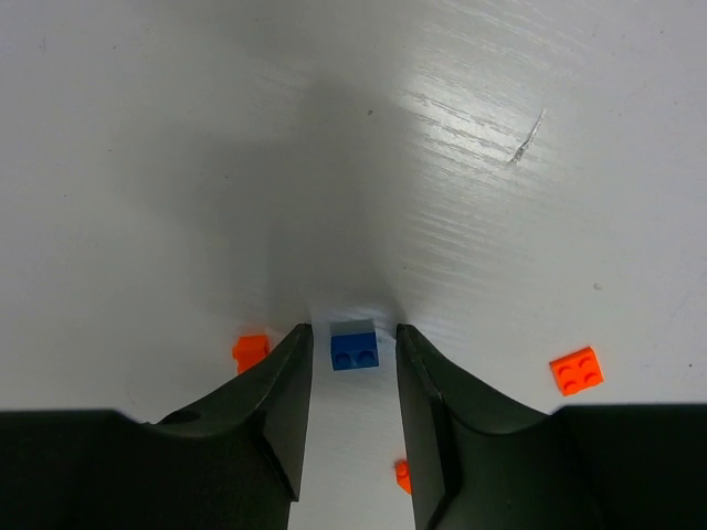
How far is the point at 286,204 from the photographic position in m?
0.131

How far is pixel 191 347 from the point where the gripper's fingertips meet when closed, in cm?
5.7

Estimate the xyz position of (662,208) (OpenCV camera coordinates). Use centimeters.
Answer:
(9.5, -2.0, 13.5)

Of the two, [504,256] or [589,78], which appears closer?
[589,78]

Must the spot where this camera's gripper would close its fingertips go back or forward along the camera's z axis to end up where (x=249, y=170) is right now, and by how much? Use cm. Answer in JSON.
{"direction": "back", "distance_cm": 2.3}

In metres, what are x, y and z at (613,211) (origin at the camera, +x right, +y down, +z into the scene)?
(0.079, -0.018, 0.135)

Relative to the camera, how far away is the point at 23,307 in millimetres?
143

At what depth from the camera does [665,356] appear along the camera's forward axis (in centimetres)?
16.1

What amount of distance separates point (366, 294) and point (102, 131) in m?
0.091

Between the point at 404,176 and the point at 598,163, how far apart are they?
58mm

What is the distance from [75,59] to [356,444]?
6.22 inches

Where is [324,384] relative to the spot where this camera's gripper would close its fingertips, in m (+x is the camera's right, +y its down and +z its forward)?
(-0.011, 0.021, 0.012)

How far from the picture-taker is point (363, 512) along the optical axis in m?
0.194

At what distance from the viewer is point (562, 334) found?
6.11 inches

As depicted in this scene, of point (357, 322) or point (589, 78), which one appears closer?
point (589, 78)

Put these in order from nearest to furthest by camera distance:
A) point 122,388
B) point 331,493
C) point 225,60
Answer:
1. point 225,60
2. point 122,388
3. point 331,493

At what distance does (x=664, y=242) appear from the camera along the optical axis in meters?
0.141

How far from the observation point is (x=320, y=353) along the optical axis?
0.155 m

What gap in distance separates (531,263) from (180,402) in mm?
136

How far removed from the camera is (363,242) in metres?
0.137

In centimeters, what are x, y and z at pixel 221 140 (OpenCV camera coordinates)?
(-3.9, -3.6, 12.2)

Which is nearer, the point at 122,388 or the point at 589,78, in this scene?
the point at 589,78

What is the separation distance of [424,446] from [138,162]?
0.108 m

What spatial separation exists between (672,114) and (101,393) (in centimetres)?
21.0

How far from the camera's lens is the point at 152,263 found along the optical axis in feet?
0.451

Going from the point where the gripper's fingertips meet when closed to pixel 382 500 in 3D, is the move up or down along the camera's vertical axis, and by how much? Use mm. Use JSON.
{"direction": "down", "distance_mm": 80}

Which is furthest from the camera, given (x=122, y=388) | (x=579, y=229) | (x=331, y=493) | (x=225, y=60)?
(x=331, y=493)
